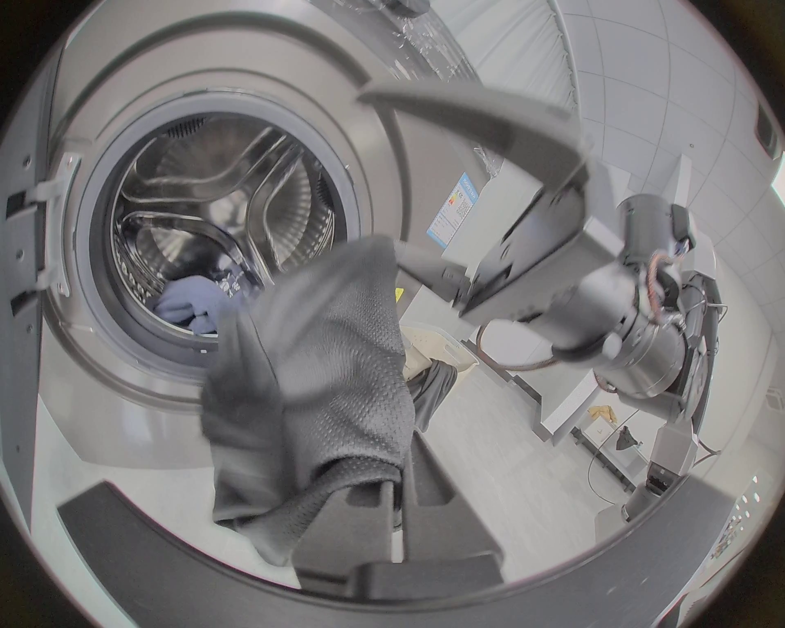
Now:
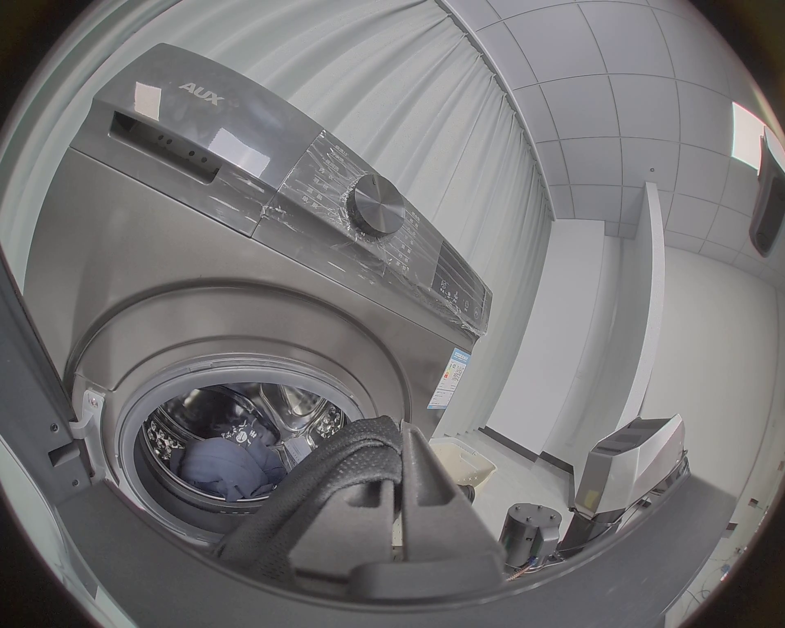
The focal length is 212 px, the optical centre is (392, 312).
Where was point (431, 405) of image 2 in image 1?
[431, 231]
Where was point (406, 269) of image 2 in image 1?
[424, 52]
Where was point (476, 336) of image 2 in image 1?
[488, 173]
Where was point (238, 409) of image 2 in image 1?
[224, 260]
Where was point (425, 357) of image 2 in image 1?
[434, 161]
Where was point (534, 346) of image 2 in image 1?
hidden
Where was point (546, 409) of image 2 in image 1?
[528, 334]
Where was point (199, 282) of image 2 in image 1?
out of view
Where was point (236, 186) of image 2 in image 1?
out of view
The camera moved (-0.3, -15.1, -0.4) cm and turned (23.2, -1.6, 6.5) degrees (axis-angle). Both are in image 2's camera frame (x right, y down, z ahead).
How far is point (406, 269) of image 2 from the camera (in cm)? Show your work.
In image 1: (424, 52)
Lens distortion: too large to triangulate
Depth by eye ≈ 22.4 cm
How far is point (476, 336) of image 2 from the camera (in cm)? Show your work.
In image 1: (488, 173)
Lens distortion: too large to triangulate
Depth by eye ≈ 35.9 cm
